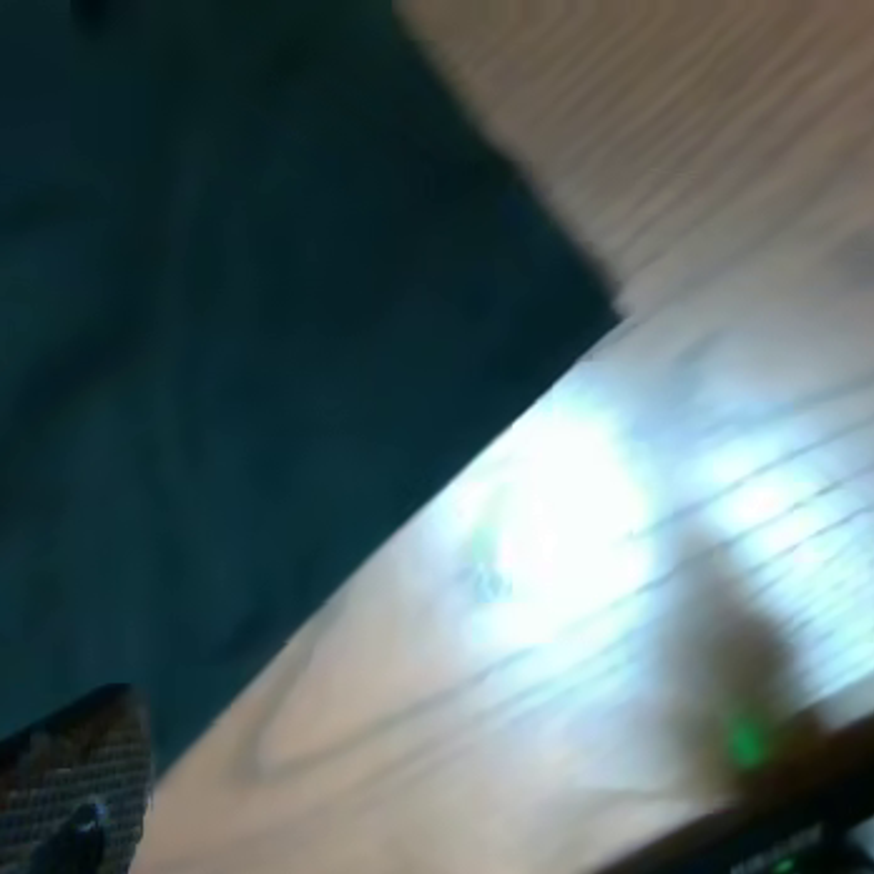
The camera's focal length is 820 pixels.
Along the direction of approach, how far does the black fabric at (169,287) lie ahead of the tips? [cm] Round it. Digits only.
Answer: 17
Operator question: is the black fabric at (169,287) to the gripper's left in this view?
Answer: Yes
